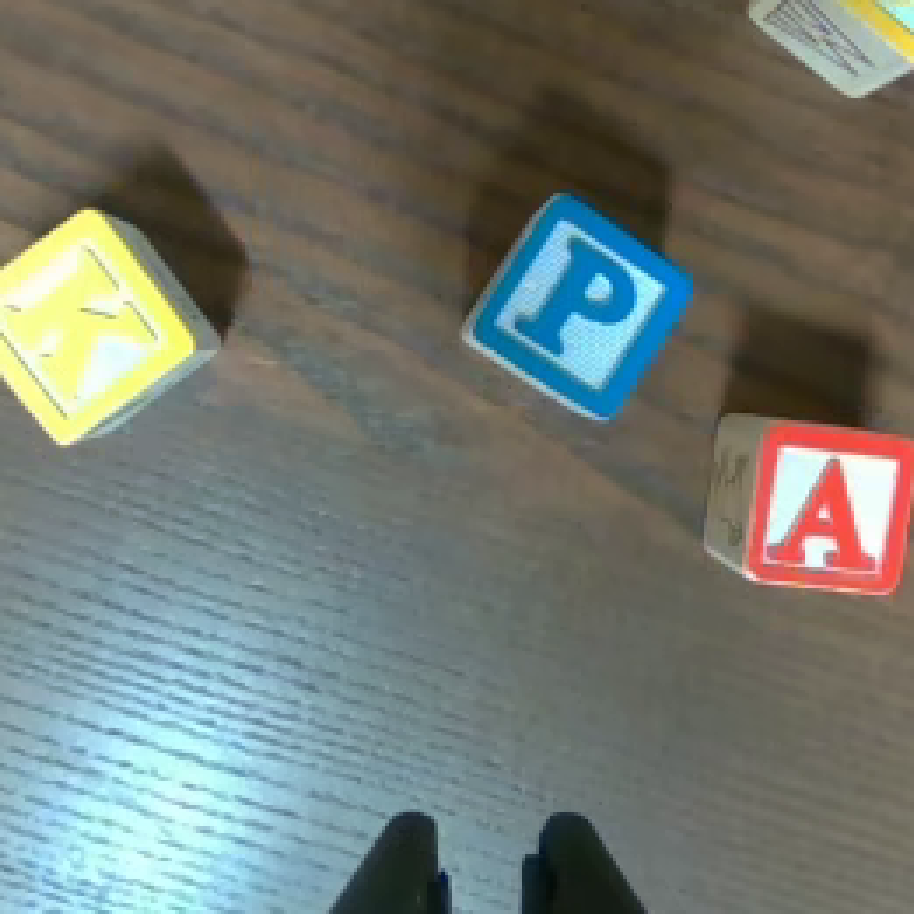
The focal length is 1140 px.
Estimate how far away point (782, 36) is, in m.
0.222
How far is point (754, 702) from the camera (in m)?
0.241
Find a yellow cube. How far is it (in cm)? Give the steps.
Position in the image: (85, 320)
Edge pixels: (30, 250), (146, 404)
Size in pixels = √((146 − 30)² + (404 − 250)²) = 193 px
Real size ≈ 3.2 cm
Depth = focal length × real size / size in pixels = 1140 × 3.2 / 193 = 18.9 cm
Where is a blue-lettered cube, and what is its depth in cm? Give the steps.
Position in the image: (583, 302)
Edge pixels: (505, 258), (653, 357)
Size in pixels = √((653 − 505)² + (357 − 258)²) = 178 px
Real size ≈ 3.1 cm
Depth = focal length × real size / size in pixels = 1140 × 3.1 / 178 = 19.9 cm
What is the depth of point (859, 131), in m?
0.229
